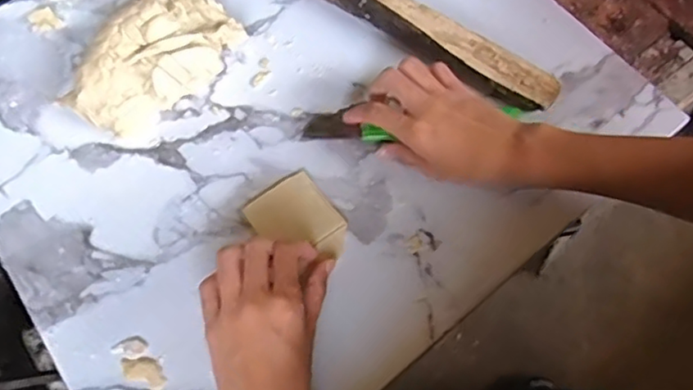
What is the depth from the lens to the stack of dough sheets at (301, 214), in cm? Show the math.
Opposite edges: (273, 184), (337, 259)
Actual size across the view ~ 7.6 cm
Size in the image = sqrt((337 - 273)**2 + (259 - 184)**2) = 99 px
Focal length ~ 620 px
Distance = focal length * actual size / size in the image = 620 * 7.6 / 99 = 47.6 cm
